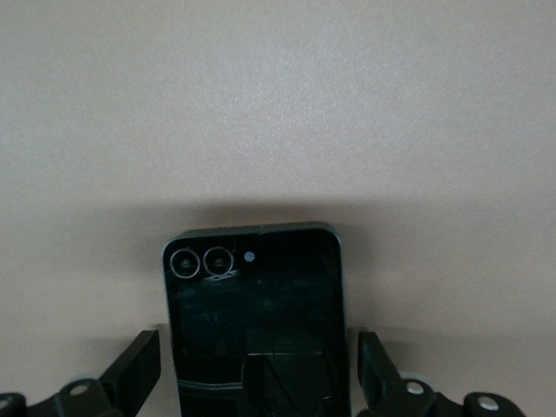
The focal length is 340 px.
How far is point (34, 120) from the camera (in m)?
0.137
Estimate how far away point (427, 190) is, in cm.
13.6
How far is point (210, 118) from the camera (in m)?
0.135
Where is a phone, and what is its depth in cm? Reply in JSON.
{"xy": [255, 294], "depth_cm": 12.8}
